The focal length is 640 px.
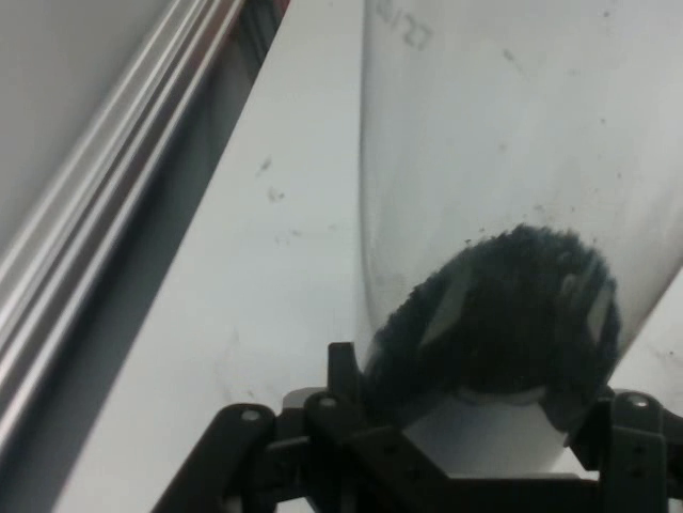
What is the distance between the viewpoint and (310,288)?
0.40m

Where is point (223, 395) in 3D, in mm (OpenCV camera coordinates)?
(-67, 79, 365)

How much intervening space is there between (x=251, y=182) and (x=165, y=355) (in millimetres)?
152

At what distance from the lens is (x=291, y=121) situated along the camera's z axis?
52.4 cm

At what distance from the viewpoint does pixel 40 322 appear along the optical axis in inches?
19.82

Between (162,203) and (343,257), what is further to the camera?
(162,203)

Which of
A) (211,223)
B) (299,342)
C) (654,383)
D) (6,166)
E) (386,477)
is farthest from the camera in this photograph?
(6,166)

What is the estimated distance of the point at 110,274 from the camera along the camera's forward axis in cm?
60.5

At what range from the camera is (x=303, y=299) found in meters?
0.40

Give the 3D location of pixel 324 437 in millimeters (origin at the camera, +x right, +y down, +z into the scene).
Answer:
(-3, 34, 121)

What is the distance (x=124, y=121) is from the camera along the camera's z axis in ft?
2.10

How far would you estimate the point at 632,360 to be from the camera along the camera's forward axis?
329 mm

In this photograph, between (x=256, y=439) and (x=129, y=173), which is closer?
(x=256, y=439)

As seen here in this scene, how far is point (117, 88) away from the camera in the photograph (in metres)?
0.67

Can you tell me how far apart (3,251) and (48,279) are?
1.79 inches

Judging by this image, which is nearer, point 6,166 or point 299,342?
point 299,342

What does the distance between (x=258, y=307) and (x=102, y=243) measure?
251mm

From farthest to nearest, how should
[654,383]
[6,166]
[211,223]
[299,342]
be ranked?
[6,166]
[211,223]
[299,342]
[654,383]

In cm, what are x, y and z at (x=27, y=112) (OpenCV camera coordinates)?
(-27.7, -12.6, 57.3)

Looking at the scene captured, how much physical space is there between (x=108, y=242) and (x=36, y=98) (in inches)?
5.58

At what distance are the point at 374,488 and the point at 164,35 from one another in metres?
0.72

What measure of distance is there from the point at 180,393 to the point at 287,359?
64mm

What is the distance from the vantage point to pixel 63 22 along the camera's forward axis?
611 mm
